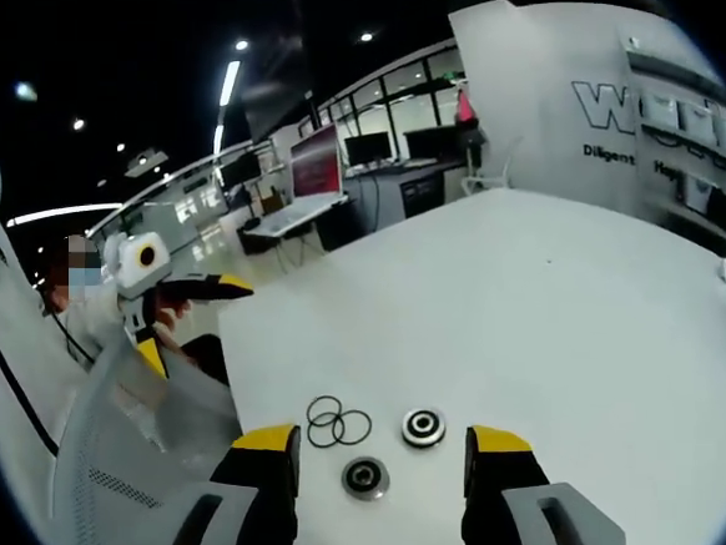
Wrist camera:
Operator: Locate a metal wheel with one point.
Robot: <423, 428>
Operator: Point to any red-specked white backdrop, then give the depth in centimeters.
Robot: red-specked white backdrop not visible
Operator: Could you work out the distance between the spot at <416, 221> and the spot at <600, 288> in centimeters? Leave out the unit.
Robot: 57.3
